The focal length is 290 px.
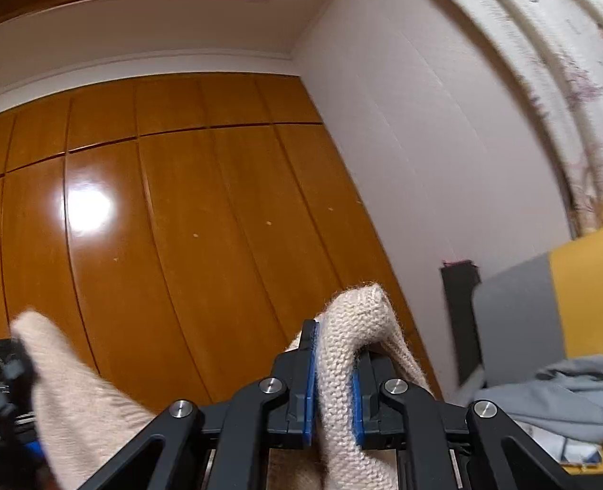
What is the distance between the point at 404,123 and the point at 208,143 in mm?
983

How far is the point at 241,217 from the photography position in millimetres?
1312

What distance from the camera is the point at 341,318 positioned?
0.304 ft

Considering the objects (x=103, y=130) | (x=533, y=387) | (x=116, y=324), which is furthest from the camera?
(x=103, y=130)

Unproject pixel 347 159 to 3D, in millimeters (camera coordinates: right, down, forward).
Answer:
(274, -517, 1705)

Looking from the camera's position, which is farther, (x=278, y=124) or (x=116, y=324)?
(x=278, y=124)

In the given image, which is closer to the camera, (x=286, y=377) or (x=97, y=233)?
(x=286, y=377)

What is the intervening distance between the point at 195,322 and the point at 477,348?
1.153m

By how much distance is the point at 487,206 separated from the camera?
1071 millimetres

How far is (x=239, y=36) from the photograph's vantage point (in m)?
1.519

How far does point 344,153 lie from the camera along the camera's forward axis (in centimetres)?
171.4

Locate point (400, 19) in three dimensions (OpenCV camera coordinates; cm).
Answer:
(47.2, -117.6, 111.3)

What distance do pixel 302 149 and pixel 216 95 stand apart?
60.2cm

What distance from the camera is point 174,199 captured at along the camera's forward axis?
119.4 cm

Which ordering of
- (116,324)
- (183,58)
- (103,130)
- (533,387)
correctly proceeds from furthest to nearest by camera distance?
(183,58) > (103,130) > (116,324) > (533,387)

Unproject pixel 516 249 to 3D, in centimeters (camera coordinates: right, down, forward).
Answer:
(89.8, 1.5, 98.7)

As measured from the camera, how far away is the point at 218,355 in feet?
3.495

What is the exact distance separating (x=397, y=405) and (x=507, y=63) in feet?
3.926

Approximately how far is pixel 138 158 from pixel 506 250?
66.55 inches

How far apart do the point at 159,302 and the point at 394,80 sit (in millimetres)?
1500

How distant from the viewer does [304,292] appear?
4.346 ft

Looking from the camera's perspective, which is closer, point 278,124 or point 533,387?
point 533,387

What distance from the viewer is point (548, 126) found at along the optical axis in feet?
2.217
